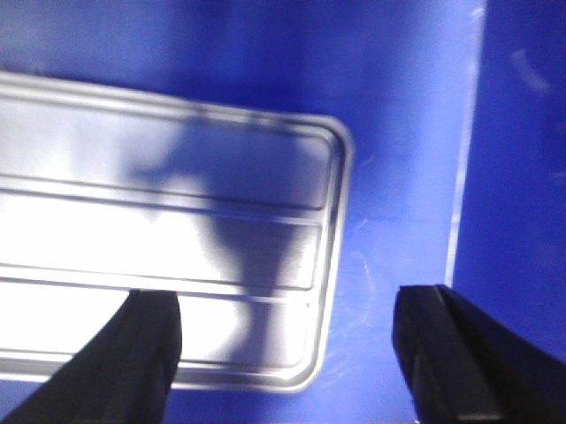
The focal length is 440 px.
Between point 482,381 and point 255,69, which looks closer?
point 482,381

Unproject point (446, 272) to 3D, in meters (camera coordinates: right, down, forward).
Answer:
(0.095, 0.044, 0.254)

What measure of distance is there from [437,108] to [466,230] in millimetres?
72

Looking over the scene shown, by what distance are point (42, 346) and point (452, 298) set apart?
20.6 centimetres

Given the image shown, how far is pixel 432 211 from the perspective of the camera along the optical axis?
252 mm

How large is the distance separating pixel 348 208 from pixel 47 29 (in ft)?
0.601

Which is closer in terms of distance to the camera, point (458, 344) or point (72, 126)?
point (458, 344)

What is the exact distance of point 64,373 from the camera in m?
0.075

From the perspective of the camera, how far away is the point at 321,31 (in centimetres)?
24.0

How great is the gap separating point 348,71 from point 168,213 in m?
0.125

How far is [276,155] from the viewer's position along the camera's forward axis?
23.1 cm

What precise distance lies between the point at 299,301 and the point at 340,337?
0.035 metres

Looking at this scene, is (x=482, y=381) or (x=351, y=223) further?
(x=351, y=223)

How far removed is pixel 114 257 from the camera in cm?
22.1

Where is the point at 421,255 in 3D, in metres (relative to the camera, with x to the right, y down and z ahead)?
(0.080, 0.034, 0.252)

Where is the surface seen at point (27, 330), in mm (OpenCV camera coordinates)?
(-125, 66, 217)

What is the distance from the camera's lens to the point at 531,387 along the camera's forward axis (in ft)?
0.210

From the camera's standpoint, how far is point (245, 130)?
23.0cm

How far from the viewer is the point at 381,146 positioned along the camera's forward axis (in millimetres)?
246

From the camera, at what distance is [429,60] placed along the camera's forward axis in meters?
0.246
